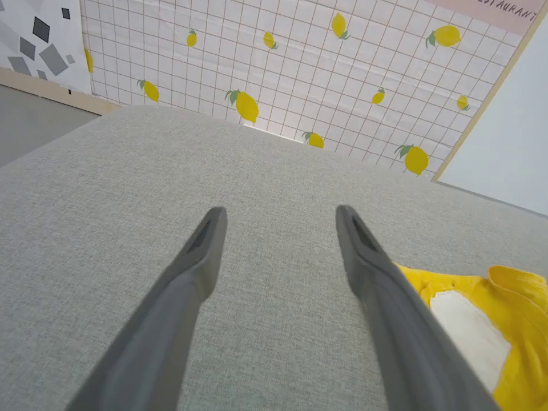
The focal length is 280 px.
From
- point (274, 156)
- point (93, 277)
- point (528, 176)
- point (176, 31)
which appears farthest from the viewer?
point (528, 176)

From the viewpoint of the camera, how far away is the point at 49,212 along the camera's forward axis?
23.1 centimetres

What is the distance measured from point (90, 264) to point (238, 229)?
0.389 ft

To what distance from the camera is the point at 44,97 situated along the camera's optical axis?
103.9 centimetres

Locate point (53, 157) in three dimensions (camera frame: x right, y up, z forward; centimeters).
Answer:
(-23.6, 5.1, 29.1)

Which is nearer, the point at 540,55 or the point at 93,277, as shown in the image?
the point at 93,277

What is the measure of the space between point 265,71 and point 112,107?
0.593 m

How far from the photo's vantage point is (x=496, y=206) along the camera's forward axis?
43.4 centimetres

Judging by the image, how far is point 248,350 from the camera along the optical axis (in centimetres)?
18.0

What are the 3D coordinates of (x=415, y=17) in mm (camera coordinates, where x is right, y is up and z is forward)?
(365, 486, 699)

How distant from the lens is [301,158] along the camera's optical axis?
1.304 ft

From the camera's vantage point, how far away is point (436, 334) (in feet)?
0.215

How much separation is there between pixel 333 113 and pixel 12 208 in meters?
0.827

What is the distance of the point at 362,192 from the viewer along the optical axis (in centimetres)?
35.7

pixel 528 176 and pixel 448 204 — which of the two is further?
pixel 528 176

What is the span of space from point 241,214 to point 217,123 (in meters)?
0.219

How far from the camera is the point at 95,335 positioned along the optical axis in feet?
0.546

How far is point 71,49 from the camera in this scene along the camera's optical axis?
898mm

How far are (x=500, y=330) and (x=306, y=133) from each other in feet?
2.597

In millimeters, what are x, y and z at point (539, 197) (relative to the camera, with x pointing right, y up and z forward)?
(1060, 30, 1096)

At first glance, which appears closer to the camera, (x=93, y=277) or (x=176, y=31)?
(x=93, y=277)

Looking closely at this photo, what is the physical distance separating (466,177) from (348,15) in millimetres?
783

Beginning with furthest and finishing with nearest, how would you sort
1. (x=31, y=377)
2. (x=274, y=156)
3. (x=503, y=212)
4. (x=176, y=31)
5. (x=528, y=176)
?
(x=528, y=176), (x=176, y=31), (x=503, y=212), (x=274, y=156), (x=31, y=377)
